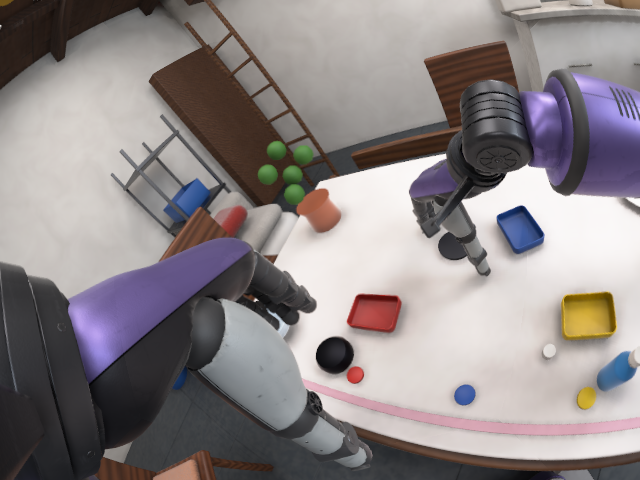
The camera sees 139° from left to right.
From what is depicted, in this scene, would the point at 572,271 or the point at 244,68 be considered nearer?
the point at 572,271

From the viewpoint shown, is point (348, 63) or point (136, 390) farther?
point (348, 63)

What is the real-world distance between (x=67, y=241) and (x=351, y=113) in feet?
10.22

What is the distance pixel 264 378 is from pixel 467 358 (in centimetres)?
41.4

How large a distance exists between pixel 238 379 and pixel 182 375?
2372mm

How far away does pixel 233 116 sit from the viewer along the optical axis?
265.1cm

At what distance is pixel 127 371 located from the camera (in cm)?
6.4

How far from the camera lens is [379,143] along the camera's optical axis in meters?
2.72

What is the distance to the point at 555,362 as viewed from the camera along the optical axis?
10.88 inches

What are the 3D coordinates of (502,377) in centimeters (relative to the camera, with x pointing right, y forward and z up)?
(30.2, 32.3, -22.8)

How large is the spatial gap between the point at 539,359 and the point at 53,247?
2.84 meters

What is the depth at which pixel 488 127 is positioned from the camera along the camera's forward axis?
0.668 ft

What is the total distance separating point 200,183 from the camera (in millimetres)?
2036

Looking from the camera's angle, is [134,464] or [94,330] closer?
[94,330]

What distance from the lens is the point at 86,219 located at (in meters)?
1.67

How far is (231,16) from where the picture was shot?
206.8cm

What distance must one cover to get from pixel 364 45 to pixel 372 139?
111.6cm

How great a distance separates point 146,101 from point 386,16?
2489 millimetres

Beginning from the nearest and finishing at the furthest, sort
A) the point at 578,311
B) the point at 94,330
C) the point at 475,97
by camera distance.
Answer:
1. the point at 94,330
2. the point at 475,97
3. the point at 578,311

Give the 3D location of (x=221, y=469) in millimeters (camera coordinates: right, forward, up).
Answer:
(-616, 1129, -1435)

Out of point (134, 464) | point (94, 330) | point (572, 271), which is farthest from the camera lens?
point (134, 464)

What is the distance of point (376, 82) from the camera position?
2.30 m

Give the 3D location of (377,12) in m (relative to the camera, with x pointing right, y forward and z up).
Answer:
(0.510, 1.694, 2.018)
